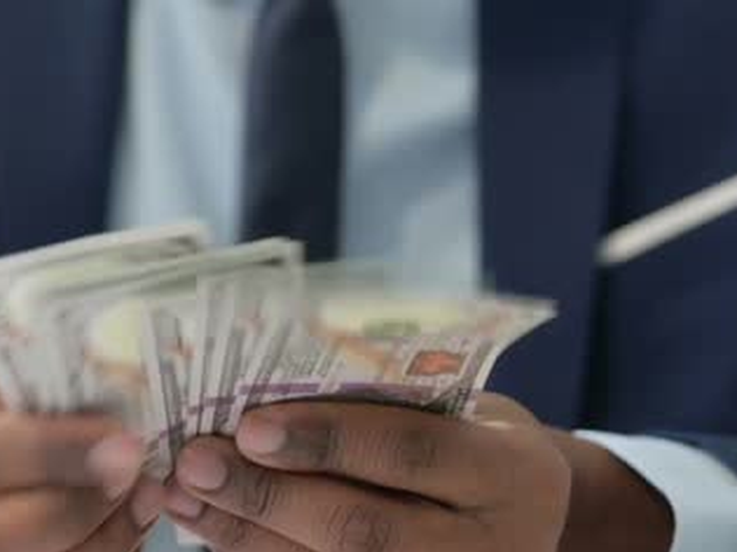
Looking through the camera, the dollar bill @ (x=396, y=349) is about 610 millimetres away.
